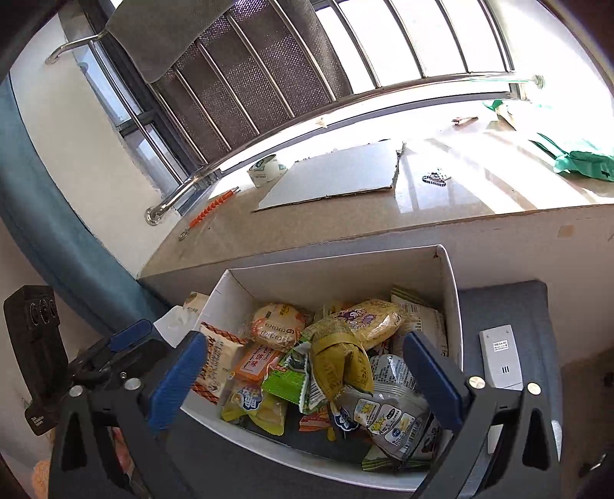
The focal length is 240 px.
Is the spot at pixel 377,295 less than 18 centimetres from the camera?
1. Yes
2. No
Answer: 2. No
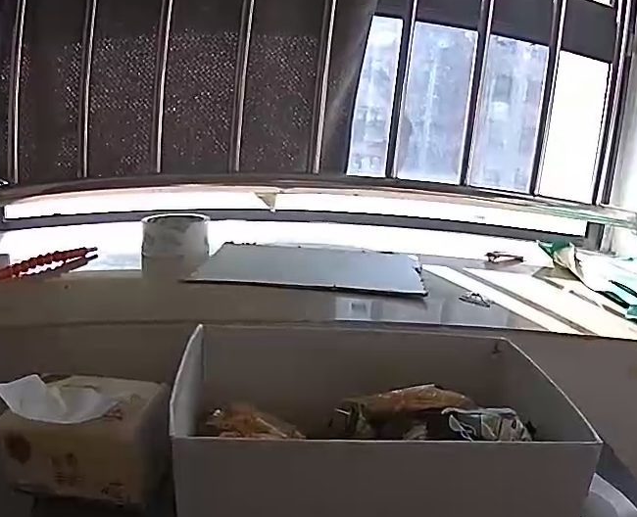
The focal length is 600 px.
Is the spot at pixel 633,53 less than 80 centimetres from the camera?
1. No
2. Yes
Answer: 1. No
